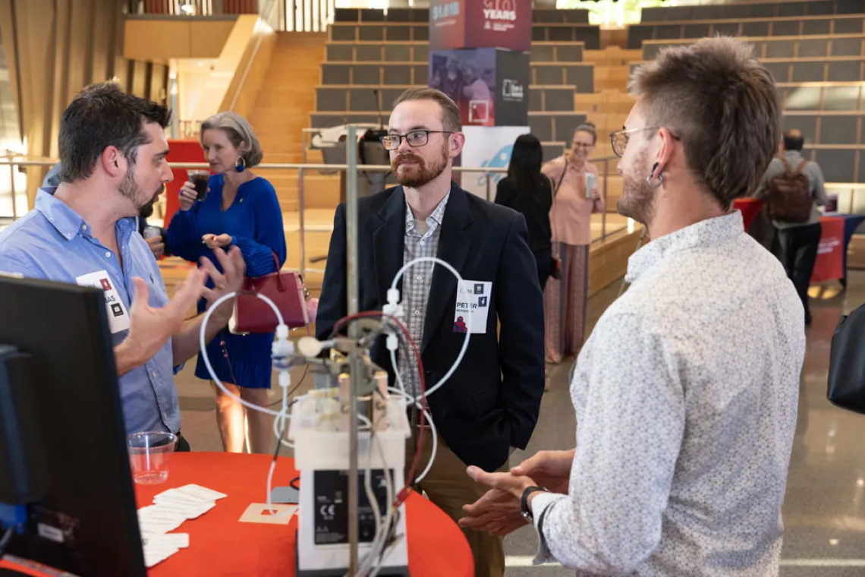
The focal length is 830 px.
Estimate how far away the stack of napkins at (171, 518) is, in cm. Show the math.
Endpoints: (143, 546), (226, 496)
Real size ≈ 17.6 cm
Size in the image = √((226 − 143)² + (546 − 496)²) = 97 px
Depth = focal length × real size / size in the image = 830 × 17.6 / 97 = 150.6 cm
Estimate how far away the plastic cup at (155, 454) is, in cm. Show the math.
Endpoints: (152, 431), (152, 484)
Real size ≈ 10.8 cm
Size in the image = 484 − 431 = 53 px
Depth = focal length × real size / size in the image = 830 × 10.8 / 53 = 169.1 cm
